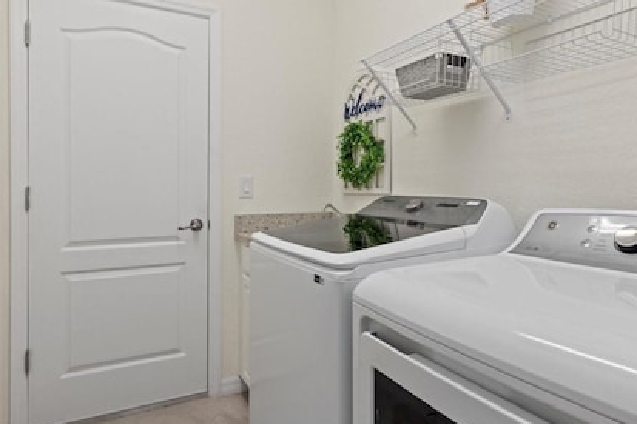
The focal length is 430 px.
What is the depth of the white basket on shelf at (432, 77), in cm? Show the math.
Edges: (398, 84), (471, 65)
Actual size ≈ 27.3 cm
Size in the image = √((471 − 398)² + (84 − 65)²) = 75 px
Distance = focal length × actual size / size in the image = 430 × 27.3 / 75 = 156.5 cm
